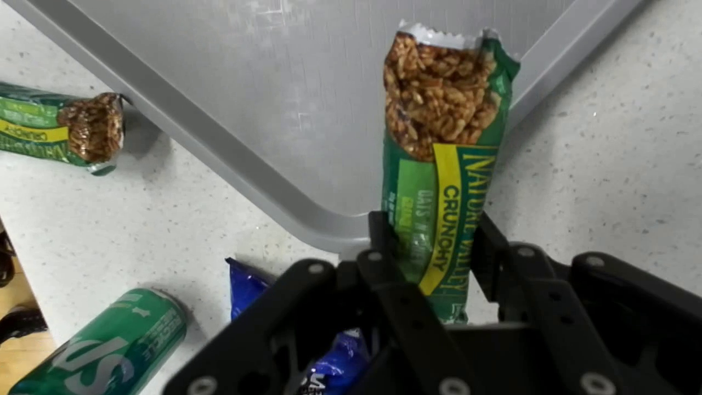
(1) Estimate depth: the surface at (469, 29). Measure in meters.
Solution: 0.210 m.
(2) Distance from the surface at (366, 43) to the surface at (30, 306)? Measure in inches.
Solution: 75.9 in.
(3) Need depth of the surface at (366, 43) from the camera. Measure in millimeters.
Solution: 221 mm.
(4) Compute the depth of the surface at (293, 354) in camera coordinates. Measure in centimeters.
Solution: 10.3 cm.
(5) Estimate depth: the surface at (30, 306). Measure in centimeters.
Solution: 156.7 cm.
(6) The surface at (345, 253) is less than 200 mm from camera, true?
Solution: No.
